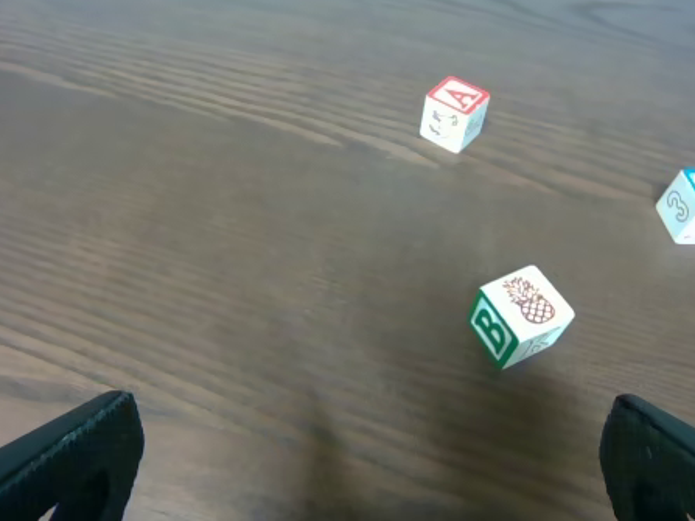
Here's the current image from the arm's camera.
Prompt: Measured only along the gripper's pointing direction, how far away from the fingertips is the cube at (521, 311)?
Response: The cube at (521, 311) is 4.2 inches ahead.

Prompt: Measure the sideways offset of the cube at (521, 311) from the jaws.
Response: About 2.6 inches to the right.

